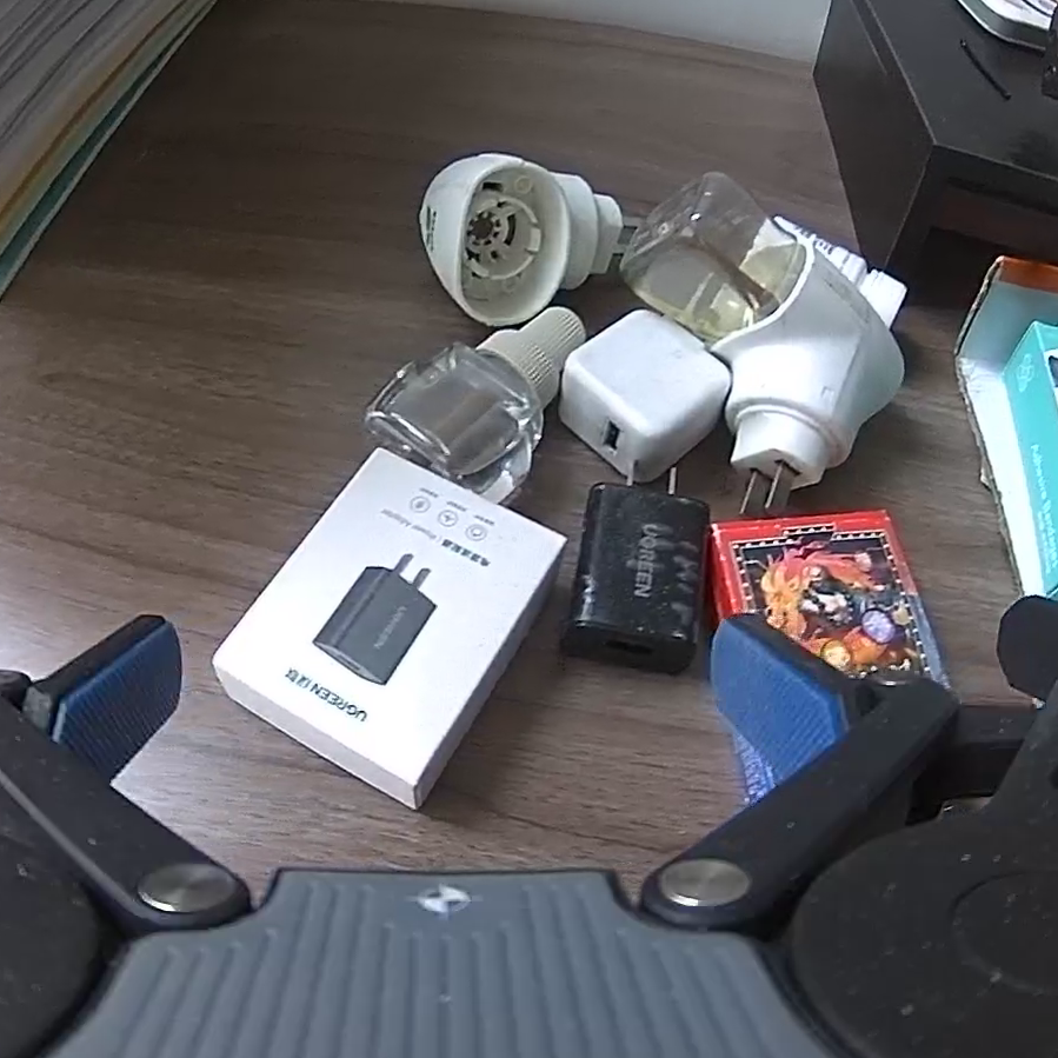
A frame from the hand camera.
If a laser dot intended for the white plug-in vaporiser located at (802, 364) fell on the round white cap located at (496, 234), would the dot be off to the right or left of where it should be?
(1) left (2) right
1
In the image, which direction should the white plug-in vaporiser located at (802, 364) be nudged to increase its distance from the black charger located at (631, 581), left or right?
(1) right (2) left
1
